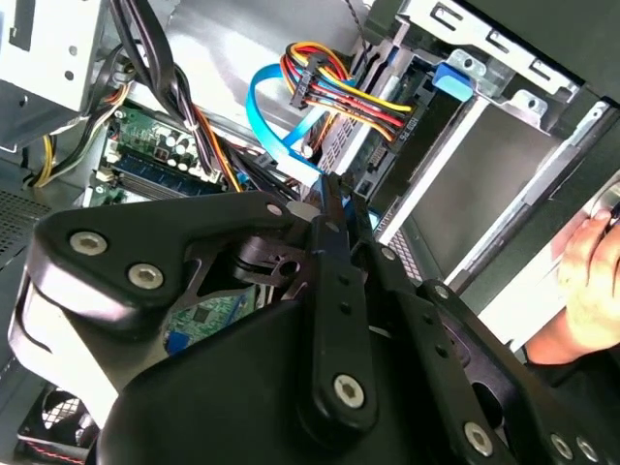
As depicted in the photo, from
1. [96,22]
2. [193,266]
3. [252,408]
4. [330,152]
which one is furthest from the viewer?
[330,152]

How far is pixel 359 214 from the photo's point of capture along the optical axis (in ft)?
0.472

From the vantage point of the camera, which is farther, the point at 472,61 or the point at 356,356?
the point at 472,61

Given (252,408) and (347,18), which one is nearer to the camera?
(252,408)

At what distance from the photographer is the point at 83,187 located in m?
0.342

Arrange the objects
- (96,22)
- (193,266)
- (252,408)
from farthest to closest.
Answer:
(96,22) > (193,266) > (252,408)

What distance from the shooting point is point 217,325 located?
42.3 cm

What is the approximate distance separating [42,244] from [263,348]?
43 mm

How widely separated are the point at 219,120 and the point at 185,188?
0.064m

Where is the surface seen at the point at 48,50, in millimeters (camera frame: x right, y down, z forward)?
(-99, -68, 145)

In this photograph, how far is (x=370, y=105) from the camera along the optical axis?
16.5cm

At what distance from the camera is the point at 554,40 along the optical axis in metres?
0.140

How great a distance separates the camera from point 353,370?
6.8 centimetres

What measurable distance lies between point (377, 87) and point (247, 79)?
0.155 meters

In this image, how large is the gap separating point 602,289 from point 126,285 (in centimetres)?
44.7

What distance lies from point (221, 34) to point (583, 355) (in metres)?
0.603

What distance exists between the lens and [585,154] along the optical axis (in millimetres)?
164

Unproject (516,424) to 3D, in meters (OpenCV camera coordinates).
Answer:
(0.047, 0.044, 0.085)

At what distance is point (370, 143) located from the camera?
188 mm

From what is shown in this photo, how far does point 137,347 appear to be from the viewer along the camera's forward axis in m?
0.069

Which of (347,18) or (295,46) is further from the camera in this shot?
(347,18)

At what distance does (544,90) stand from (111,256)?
176mm

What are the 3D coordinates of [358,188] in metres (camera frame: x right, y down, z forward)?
(0.025, -0.021, 0.192)
